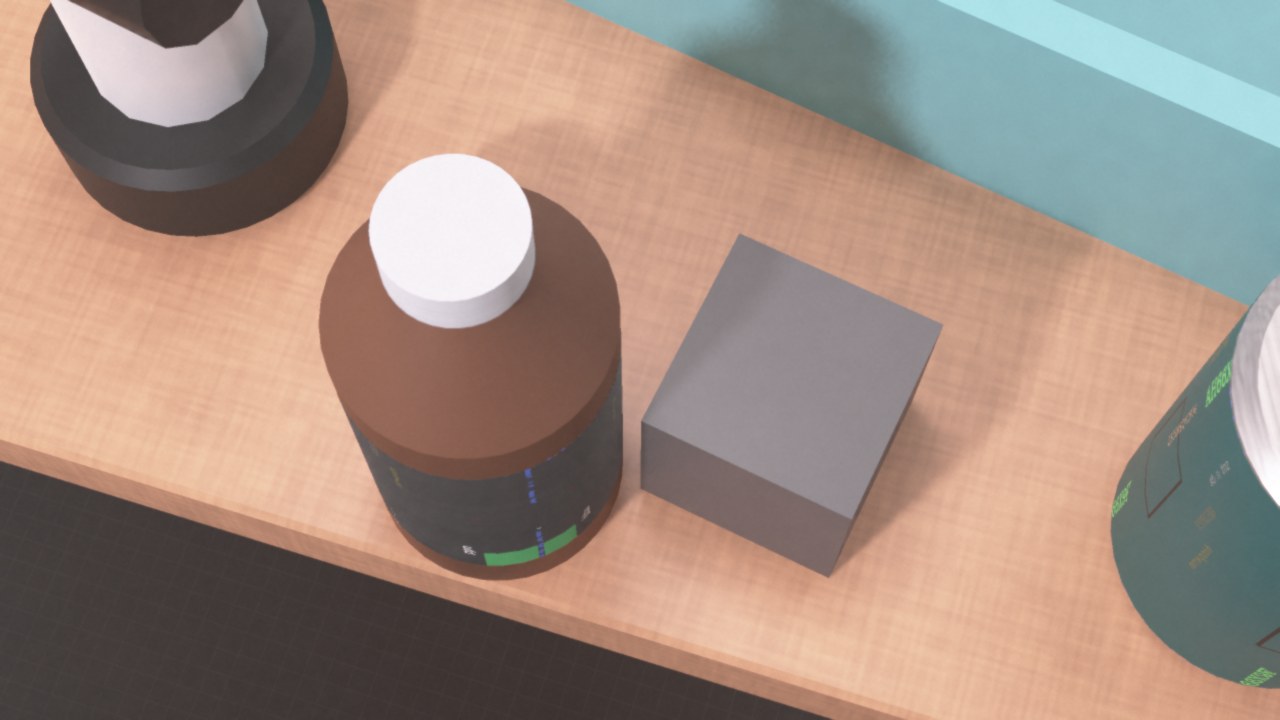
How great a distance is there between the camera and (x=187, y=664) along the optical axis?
4.613ft

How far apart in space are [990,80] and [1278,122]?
0.226 feet

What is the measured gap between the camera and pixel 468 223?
34.7cm

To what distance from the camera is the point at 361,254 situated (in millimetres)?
376

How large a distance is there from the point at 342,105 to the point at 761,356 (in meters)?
0.145

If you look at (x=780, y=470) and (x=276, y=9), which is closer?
(x=780, y=470)

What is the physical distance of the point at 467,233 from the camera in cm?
34.6

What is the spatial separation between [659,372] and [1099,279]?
0.392 feet

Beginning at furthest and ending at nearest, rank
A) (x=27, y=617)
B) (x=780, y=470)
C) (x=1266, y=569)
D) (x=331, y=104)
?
1. (x=27, y=617)
2. (x=331, y=104)
3. (x=780, y=470)
4. (x=1266, y=569)

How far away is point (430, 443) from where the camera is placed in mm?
374

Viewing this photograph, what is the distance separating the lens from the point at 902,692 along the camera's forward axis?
457mm

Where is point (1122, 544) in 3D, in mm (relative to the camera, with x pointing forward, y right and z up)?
(456, 117, -45)

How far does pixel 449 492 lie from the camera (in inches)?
15.67

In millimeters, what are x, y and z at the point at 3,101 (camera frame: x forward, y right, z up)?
(515, -175, 71)

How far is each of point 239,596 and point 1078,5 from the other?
1.036 metres

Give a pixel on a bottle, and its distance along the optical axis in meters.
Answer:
(479, 367), 0.362 meters

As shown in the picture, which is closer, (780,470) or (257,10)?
(780,470)

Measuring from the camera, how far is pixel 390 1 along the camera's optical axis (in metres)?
0.526
